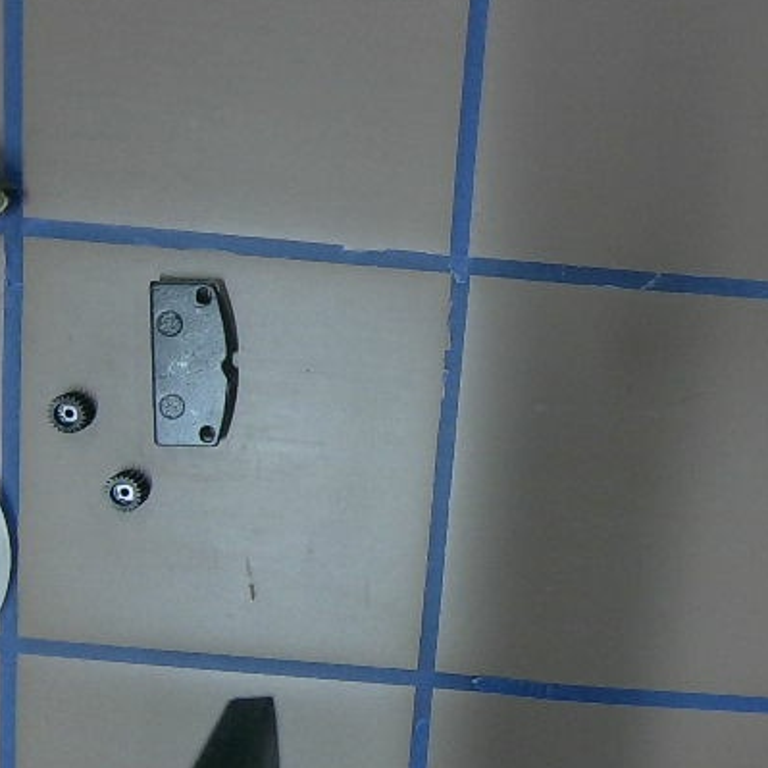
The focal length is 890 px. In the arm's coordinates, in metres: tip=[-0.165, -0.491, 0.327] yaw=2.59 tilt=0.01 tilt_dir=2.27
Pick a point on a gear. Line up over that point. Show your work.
Gear: pixel (74, 410)
Where the gripper would land: (498, 424)
Offset right in the image ≈ -0.232 m
Offset up in the image ≈ 0.014 m
Image right, in the arm's axes = (cos(yaw), sin(yaw)) = (cos(2.59), sin(2.59)) = (-0.852, 0.524)
Image up, in the arm's axes = (-sin(yaw), cos(yaw)) = (-0.524, -0.852)
Move = offset right * image right + offset up * image up = -0.232 * (-0.852, 0.524) + 0.014 * (-0.524, -0.852) = (0.190, -0.133) m
Goal = tip + move = (-0.165, -0.491) + (0.190, -0.133) = (0.025, -0.624) m
Length of the move = sqrt(0.190^2 + (-0.133)^2) = 0.232 m
Lined up before the move (within 0.02 m)? 0.232 >= 0.02, so no
